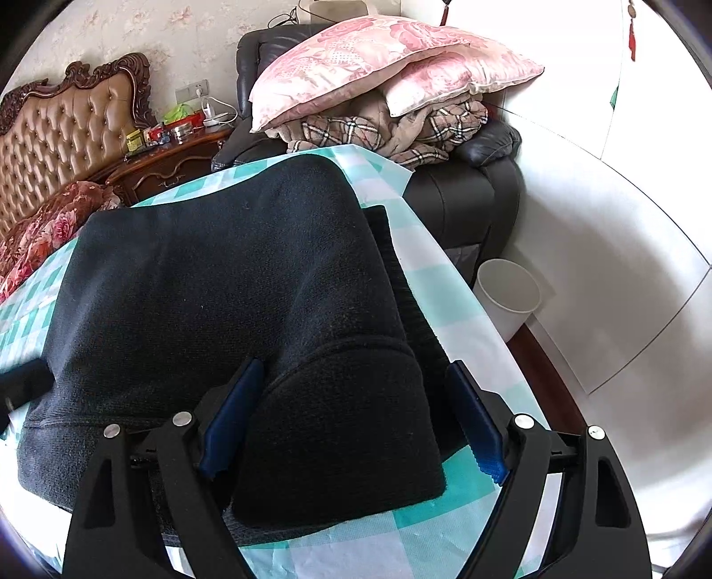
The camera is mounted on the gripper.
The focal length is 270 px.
**Which is the more distant of pixel (480, 216) and pixel (347, 83)? Answer in a sentence.**
Ranking pixel (480, 216) and pixel (347, 83) by depth, the farther comes out as pixel (480, 216).

**what depth is pixel (459, 163) at
Use millimeters. Roughly is fine. Answer in a sentence.**
Measured from the camera, pixel (459, 163) is 683 mm away.

**Distance of pixel (345, 342) from the lens, in millimeters? Roughly is fine. Answer in a sentence.**
Seen from the camera, pixel (345, 342) lies at a depth of 89 mm.

**How far does pixel (506, 418) lie from the point of view of this shot, in millimeters? Roughly is fine. Answer in a sentence.**
The camera sees pixel (506, 418) at a depth of 72 mm.

**Range to pixel (268, 102), in millimeters? Roughly is fine. Answer in a sentence.**
The distance from the camera to pixel (268, 102) is 466 mm.

**Could you estimate how far pixel (515, 160) is from the camera, in millimeters? Roughly is fine. Answer in a sentence.**
From the viewpoint of this photo, pixel (515, 160) is 716 mm away.

**Measure pixel (480, 216) to pixel (506, 418), straight line. Use millimeters. Roughly is fine. Answer in a sentence.**
The Euclidean distance from pixel (480, 216) to pixel (506, 418) measures 736 mm.

